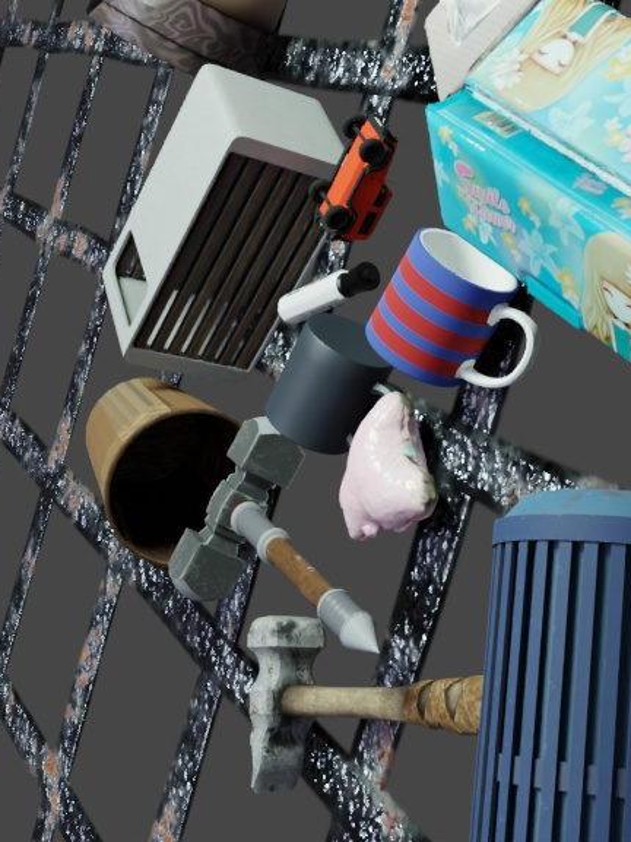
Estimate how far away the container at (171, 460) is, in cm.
113.2
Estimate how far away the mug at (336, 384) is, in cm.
96.7
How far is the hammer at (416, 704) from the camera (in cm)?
86.0
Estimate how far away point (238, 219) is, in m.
1.073
